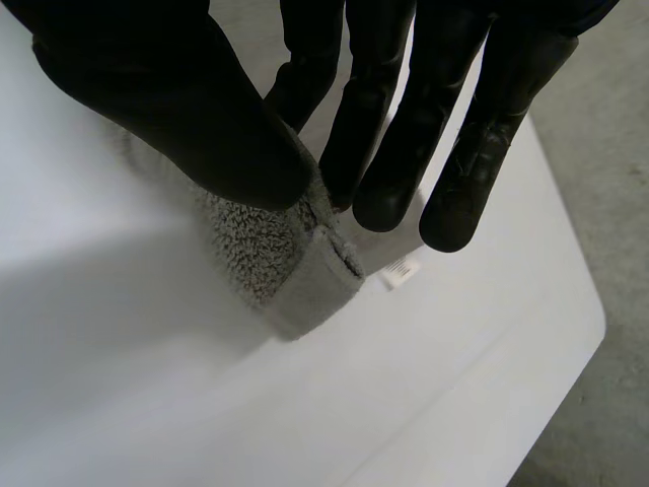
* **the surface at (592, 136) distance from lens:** 0.619 meters
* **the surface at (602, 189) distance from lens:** 0.629 meters
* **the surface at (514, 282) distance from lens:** 0.499 meters
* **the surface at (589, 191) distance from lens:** 0.643 meters
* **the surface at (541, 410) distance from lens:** 0.483 meters
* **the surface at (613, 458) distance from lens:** 0.728 meters
